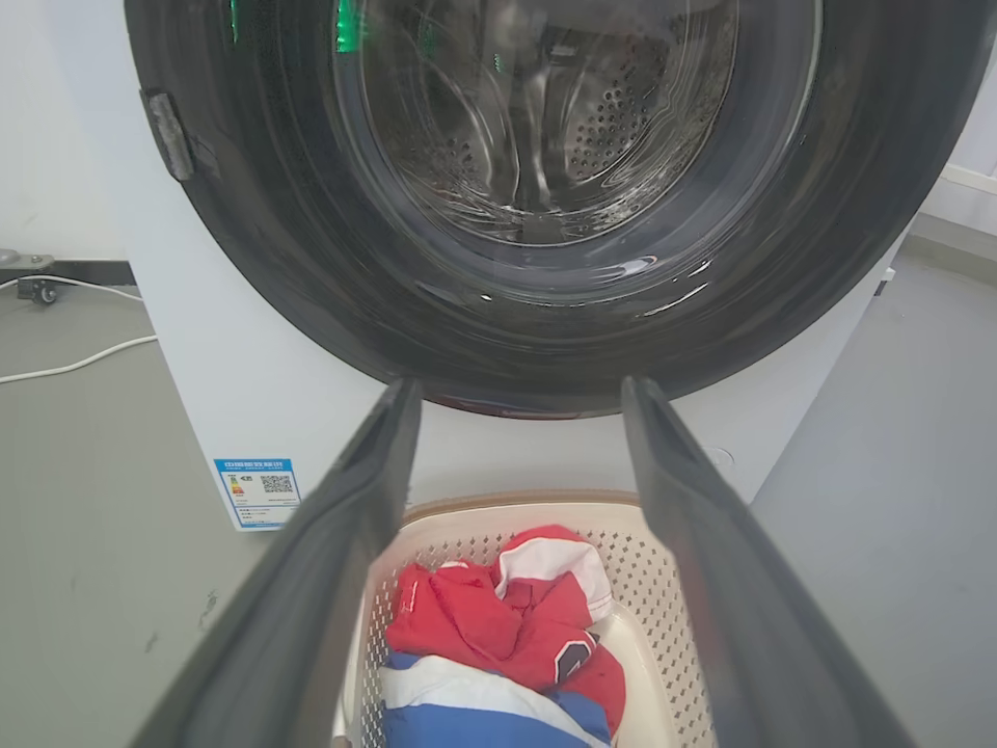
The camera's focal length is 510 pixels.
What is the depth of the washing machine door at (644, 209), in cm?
33.5
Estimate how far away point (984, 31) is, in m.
0.281
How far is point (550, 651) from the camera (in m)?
0.431
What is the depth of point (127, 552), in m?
0.547
